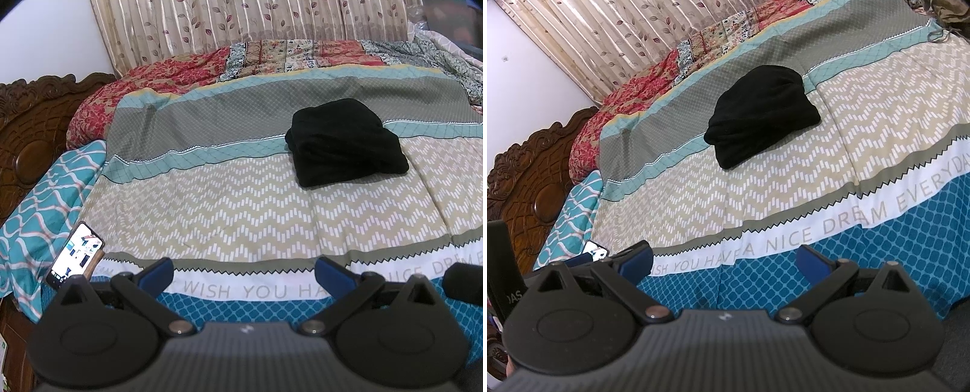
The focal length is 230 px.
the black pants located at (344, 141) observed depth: 33.3 cm
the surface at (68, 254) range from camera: 33.9 cm
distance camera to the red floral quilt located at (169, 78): 86.1 cm
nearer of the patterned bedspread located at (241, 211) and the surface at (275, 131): The patterned bedspread located at (241, 211)
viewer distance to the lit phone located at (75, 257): 35.5 cm
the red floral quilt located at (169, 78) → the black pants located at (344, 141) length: 87.9 cm
